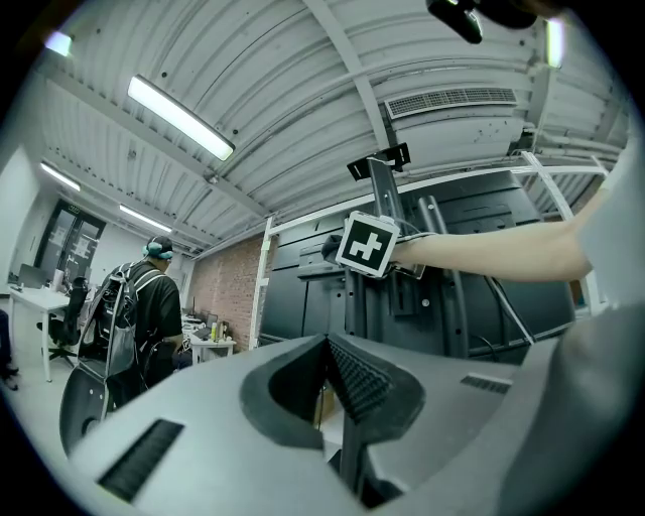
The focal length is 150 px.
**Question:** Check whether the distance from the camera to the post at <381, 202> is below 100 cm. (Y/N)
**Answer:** Y

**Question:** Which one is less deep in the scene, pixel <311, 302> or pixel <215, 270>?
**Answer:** pixel <311, 302>

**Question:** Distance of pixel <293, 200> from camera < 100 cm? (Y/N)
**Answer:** N

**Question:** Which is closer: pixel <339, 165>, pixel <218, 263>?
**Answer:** pixel <339, 165>

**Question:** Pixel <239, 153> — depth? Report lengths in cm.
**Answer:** 147 cm

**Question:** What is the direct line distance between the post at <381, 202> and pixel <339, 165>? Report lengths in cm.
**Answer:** 155 cm

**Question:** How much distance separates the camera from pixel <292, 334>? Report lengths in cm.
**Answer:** 54 cm

